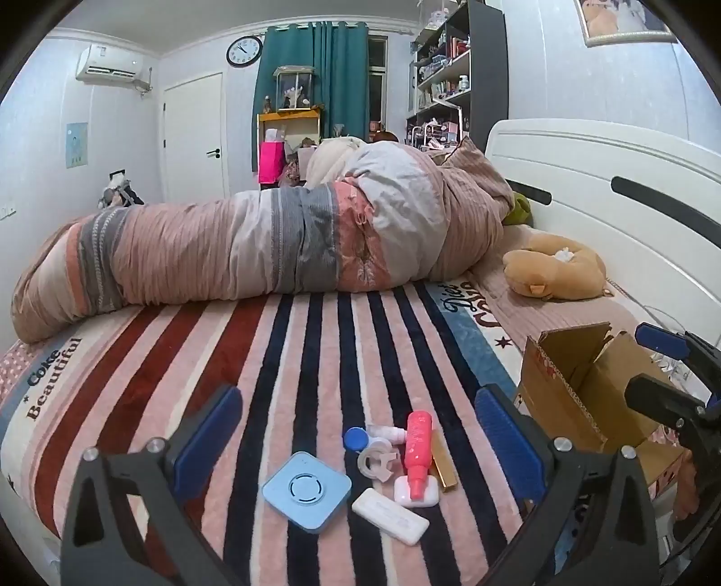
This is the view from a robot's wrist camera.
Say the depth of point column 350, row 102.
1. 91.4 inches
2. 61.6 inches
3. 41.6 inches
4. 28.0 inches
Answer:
1.
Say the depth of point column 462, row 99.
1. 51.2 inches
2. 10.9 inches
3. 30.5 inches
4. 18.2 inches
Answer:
1.
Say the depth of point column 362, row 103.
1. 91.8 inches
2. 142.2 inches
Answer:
1.
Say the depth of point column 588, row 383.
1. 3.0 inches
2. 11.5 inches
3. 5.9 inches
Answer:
2.
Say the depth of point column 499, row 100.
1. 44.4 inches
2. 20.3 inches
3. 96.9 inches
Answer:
1.
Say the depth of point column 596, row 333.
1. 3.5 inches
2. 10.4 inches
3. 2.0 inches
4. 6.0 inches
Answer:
2.
